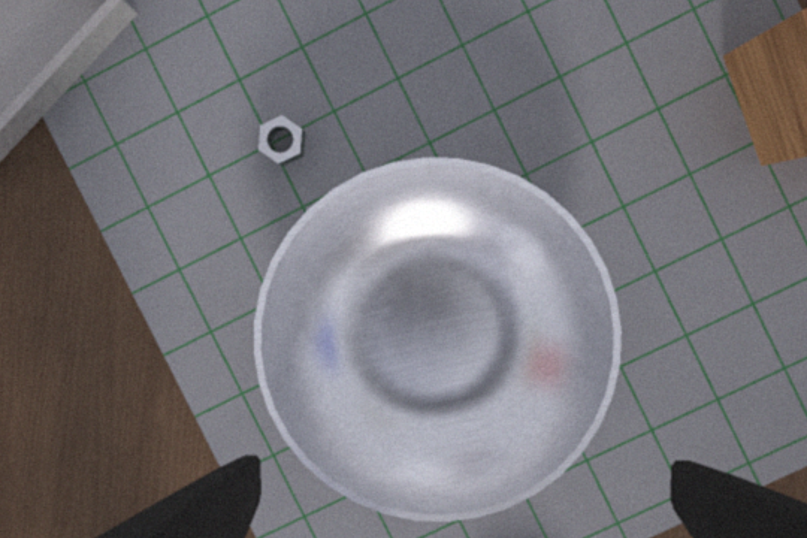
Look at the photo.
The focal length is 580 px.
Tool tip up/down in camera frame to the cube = Up
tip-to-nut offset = Left by 76 millimetres, up by 102 millimetres and forward by 147 millimetres
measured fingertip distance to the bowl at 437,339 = 151 millimetres
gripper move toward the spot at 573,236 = Right by 55 millimetres, up by 53 millimetres and forward by 119 millimetres
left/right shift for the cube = Right by 140 millimetres
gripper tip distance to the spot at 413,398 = 154 millimetres
